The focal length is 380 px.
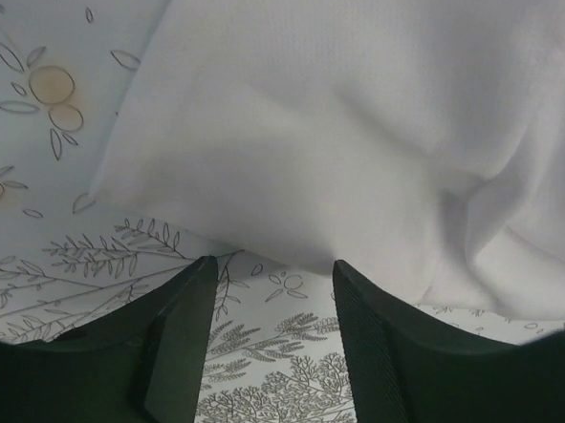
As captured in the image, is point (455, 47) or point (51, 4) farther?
point (455, 47)

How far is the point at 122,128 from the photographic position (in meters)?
0.122

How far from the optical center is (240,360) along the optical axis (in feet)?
0.583

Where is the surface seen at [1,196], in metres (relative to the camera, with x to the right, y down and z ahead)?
(-0.095, -0.005, 0.124)

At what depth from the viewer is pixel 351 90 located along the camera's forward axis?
0.419ft

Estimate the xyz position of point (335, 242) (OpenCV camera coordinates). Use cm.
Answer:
(2.1, 1.3, 15.4)

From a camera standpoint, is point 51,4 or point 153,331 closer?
point 153,331

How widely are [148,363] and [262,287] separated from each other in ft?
0.285

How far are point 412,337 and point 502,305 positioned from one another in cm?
13.1

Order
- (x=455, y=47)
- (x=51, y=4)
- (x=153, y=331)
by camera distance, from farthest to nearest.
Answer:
1. (x=455, y=47)
2. (x=51, y=4)
3. (x=153, y=331)

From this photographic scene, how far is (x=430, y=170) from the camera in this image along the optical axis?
14.5 cm

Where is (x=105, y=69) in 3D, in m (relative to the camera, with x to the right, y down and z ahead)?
(-0.054, -0.043, 0.114)

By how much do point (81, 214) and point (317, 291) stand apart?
0.101 metres

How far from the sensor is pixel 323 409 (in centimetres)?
20.6

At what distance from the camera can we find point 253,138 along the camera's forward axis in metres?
0.132

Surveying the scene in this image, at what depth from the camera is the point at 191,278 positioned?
118 mm

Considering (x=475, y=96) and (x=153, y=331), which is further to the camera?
(x=475, y=96)

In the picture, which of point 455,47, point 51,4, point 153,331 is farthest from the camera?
point 455,47

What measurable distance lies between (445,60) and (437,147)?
2.9cm

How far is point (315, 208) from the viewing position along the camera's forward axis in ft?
0.480

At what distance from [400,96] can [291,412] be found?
17.1cm

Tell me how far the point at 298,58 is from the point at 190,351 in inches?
3.88

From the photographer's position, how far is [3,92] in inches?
4.36
